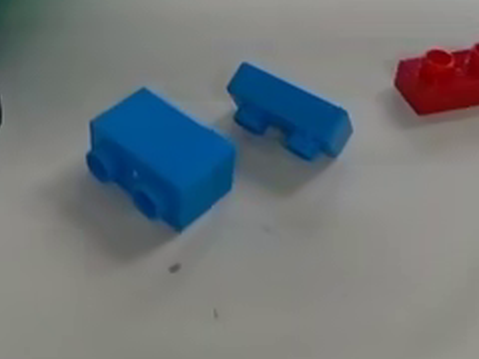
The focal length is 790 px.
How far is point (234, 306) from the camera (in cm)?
16.9
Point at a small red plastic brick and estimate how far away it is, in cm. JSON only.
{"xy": [440, 80], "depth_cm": 21.9}
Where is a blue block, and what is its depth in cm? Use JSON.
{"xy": [168, 160], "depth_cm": 18.2}
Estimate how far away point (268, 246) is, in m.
0.183
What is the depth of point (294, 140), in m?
0.202
